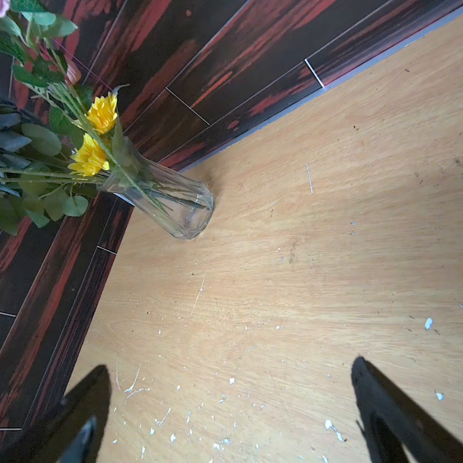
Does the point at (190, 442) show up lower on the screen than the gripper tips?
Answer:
yes
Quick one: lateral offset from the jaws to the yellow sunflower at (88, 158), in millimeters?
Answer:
199 millimeters to the left
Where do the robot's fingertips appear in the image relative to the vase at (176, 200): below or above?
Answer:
below
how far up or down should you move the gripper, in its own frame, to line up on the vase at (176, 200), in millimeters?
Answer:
67 millimeters down
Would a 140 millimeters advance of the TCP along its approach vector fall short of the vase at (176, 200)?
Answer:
yes
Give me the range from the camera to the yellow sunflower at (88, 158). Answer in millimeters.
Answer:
~370 millimeters
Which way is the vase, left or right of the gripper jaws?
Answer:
left
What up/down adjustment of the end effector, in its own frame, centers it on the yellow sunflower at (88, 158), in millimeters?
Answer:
7 millimeters up
